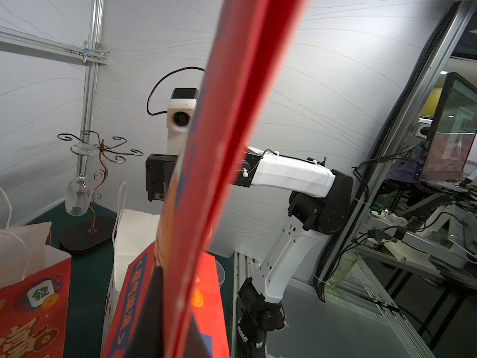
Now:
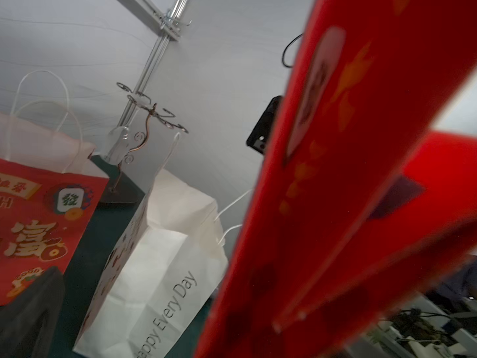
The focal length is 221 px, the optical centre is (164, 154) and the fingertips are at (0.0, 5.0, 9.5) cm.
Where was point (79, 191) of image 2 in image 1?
[47, 282]
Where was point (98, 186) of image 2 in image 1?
[63, 268]
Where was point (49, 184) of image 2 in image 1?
[14, 294]
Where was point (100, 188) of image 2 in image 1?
[66, 269]
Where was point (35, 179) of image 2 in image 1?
out of view
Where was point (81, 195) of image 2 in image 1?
[50, 284]
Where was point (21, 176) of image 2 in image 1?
out of view
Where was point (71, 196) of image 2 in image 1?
[40, 290]
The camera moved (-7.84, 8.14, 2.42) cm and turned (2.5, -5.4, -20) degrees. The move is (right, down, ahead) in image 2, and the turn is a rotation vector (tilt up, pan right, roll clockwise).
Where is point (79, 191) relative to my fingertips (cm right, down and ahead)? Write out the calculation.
Same point in image 1: (47, 282)
Lens distortion: small, but non-square pixels can throw off triangulation
Estimated depth ≈ 32.7 cm
Right of the camera ≈ -12.5 cm
Down from the camera ≈ 5.2 cm
From the fingertips = (right, down, depth) − fingertips = (-12.5, 5.2, 32.7) − (0.0, 5.0, 9.5) = (-12.5, 0.2, 23.2) cm
Between the fingers? no
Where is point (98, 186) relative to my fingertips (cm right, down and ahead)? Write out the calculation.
Same point in image 1: (63, 268)
Lens distortion: small, but non-square pixels can throw off triangulation
Estimated depth ≈ 33.7 cm
Right of the camera ≈ -10.1 cm
Down from the camera ≈ 4.5 cm
From the fingertips = (right, down, depth) − fingertips = (-10.1, 4.5, 33.7) − (0.0, 5.0, 9.5) = (-10.1, -0.5, 24.2) cm
Between the fingers? no
